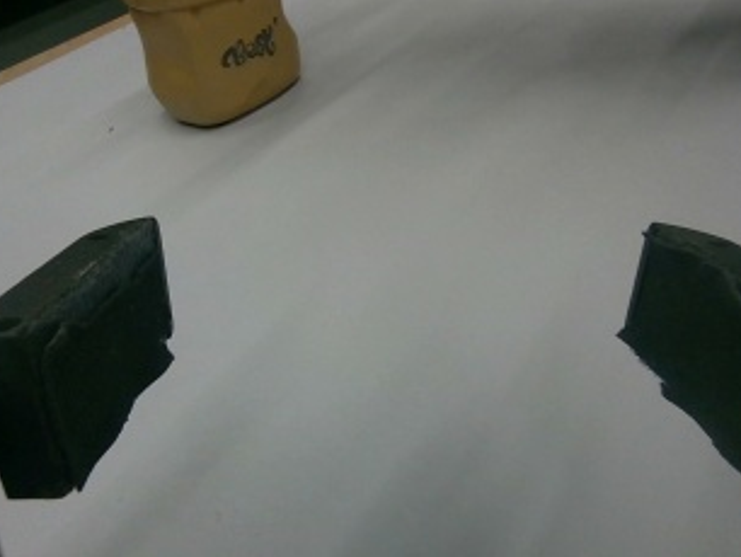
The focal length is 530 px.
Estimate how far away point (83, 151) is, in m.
0.29
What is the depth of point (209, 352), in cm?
17.3
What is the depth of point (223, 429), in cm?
15.1
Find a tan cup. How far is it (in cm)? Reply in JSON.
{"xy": [211, 25], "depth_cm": 24.7}
